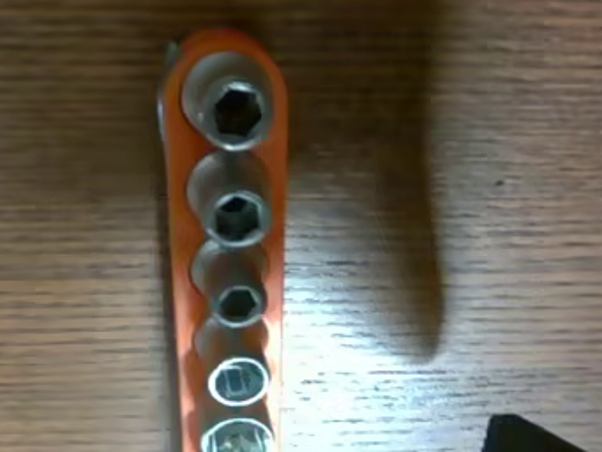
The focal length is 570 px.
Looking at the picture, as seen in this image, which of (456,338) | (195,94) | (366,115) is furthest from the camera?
(456,338)

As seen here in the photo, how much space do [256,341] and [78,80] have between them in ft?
0.15

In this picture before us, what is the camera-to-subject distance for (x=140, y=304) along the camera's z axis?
9.6 centimetres

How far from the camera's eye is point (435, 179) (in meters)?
0.10

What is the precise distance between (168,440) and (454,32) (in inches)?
3.48

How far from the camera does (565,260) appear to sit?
0.11 meters

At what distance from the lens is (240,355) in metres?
0.08

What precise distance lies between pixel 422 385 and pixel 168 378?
0.163ft

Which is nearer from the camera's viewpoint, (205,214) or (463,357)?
(205,214)

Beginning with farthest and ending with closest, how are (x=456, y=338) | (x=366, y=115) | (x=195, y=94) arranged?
1. (x=456, y=338)
2. (x=366, y=115)
3. (x=195, y=94)

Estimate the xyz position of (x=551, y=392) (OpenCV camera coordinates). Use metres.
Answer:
(0.050, 0.034, 0.125)

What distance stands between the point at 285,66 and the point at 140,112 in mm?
22

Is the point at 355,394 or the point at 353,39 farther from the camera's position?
the point at 355,394

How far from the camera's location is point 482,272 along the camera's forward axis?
0.11 metres

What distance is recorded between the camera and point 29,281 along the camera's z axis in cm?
9.0

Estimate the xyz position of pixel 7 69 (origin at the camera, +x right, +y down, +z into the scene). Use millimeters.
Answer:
(-41, -22, 75)

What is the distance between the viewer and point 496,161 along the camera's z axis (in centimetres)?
9.9

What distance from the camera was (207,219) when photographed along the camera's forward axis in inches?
2.81

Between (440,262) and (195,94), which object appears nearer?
(195,94)

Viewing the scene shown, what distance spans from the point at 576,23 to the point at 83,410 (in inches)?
4.09

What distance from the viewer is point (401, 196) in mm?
98

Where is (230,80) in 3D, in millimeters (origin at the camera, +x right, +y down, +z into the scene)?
(-8, -17, 67)

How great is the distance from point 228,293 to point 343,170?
2.9 cm
